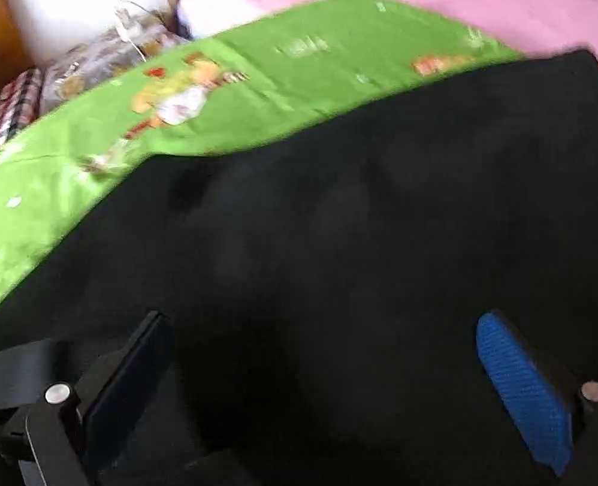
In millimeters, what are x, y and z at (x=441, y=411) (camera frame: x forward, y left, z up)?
(140, -59, -74)

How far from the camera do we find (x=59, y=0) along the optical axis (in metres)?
0.96

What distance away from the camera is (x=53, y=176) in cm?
28.6

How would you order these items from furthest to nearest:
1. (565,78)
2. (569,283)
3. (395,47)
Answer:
(395,47), (565,78), (569,283)

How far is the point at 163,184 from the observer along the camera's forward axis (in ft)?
0.70

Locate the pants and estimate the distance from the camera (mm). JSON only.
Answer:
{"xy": [359, 238], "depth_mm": 192}

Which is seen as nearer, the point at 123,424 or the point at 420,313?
the point at 123,424

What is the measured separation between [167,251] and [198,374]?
0.07 metres

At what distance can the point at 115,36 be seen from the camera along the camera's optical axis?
106.7 cm

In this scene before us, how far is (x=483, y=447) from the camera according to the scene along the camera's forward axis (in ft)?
0.41

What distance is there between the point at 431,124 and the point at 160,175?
0.18m

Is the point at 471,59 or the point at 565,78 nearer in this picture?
the point at 565,78

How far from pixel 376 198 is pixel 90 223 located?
174mm

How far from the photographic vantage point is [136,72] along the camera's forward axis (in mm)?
381

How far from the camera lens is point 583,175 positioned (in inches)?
7.28

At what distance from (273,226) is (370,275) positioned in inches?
2.33

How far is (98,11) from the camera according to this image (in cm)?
107.9

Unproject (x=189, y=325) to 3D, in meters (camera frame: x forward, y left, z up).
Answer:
(0.174, 0.054, -0.041)
